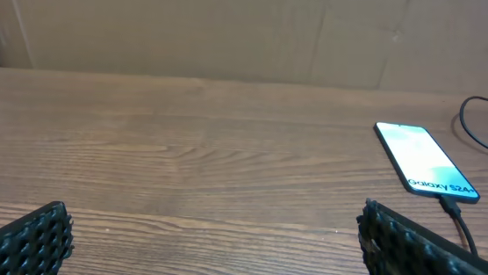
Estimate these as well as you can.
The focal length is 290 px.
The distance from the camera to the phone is fourteen inches.
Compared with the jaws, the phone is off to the right.
